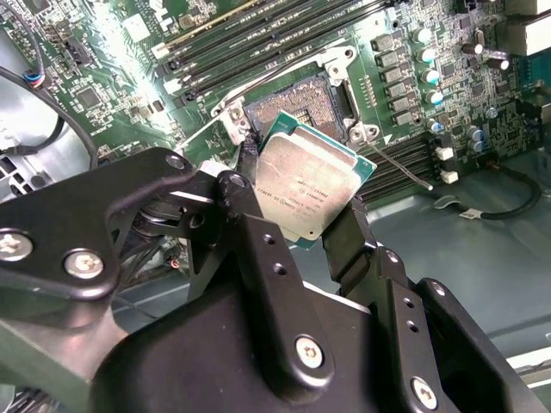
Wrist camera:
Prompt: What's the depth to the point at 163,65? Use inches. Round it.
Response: approx. 8 inches

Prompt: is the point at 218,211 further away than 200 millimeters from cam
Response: no

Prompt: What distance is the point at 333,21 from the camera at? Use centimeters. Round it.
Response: approx. 21 centimeters

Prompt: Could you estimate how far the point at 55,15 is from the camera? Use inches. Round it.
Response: approx. 8 inches

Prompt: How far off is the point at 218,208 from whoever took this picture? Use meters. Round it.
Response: approx. 0.11 meters

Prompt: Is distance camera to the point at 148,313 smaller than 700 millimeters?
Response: yes

